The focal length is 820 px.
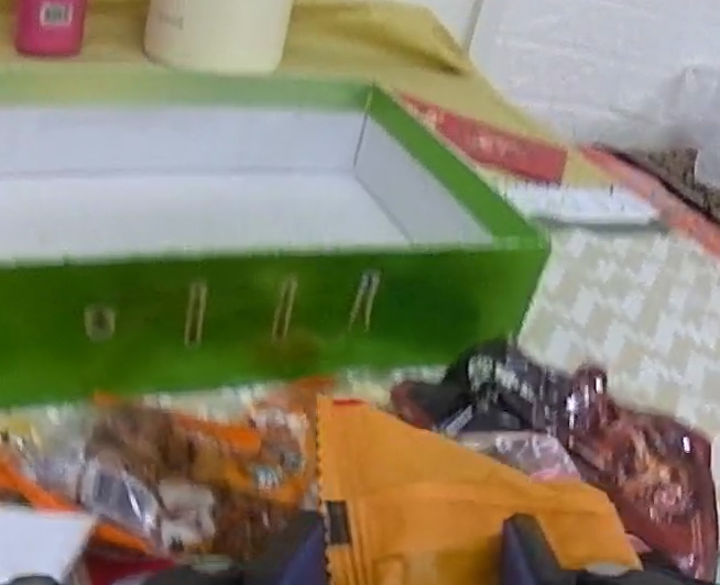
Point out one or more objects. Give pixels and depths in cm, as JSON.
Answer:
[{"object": "open green box", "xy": [225, 339], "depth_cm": 32.7}, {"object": "orange snack packet", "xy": [423, 538], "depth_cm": 13.7}]

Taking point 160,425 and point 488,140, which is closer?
point 160,425

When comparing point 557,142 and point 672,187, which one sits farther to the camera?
point 672,187

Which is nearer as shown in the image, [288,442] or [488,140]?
[288,442]

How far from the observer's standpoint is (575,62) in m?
0.989

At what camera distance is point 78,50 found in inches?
27.28

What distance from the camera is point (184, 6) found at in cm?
67.3

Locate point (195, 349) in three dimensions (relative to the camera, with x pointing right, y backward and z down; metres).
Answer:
(-0.066, -0.324, 0.022)

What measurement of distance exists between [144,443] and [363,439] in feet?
0.399

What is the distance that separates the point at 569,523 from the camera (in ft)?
0.461

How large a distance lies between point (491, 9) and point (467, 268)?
0.631 metres

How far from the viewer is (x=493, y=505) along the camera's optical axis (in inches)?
5.62

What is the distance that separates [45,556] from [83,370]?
0.363 feet

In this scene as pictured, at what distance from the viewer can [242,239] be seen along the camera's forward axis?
0.454 metres

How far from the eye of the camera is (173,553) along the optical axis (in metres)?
0.228

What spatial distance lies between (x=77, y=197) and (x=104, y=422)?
239 millimetres

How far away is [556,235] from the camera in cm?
55.1

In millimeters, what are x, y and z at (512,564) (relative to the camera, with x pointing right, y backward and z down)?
(23, -121, 42)
